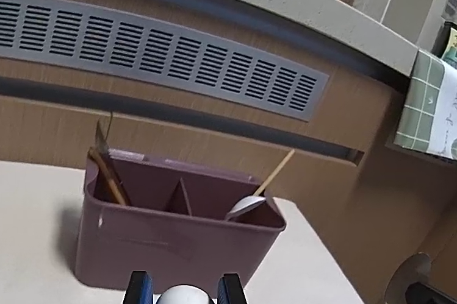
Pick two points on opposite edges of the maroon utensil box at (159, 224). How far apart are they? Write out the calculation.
True span ≈ 17.7 cm
Edge pixels: (82, 215), (276, 238)
Apparent span = √((276 - 82)² + (238 - 215)²) = 195 px
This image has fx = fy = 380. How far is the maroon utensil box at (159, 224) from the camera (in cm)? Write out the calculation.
Depth = focal length · true span / apparent span = 380 · 17.7 / 195 = 34.5 cm
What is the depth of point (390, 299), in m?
0.236
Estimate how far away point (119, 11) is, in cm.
40.1
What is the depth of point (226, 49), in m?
0.460
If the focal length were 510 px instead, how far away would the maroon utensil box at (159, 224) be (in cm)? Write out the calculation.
Depth = focal length · true span / apparent span = 510 · 17.7 / 195 = 46.3 cm
